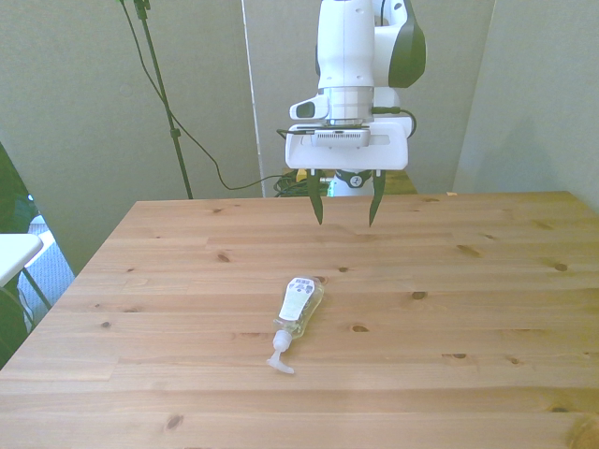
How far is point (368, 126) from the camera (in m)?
0.570
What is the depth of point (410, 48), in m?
0.577
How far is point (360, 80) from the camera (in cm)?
54.0
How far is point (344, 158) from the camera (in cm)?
59.5
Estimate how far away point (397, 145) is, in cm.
56.7
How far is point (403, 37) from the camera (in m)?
0.581
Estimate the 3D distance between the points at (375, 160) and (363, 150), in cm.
2.5
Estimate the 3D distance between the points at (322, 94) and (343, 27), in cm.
9.4
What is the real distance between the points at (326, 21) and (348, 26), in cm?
3.6
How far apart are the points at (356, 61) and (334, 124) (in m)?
0.095
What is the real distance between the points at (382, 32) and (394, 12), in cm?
8.8
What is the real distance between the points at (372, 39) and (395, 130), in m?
0.134
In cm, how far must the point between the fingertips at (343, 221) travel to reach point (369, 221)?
4.6
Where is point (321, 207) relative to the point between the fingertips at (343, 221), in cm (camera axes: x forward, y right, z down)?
0.3, -3.9, -2.5
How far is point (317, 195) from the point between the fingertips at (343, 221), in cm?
6.5
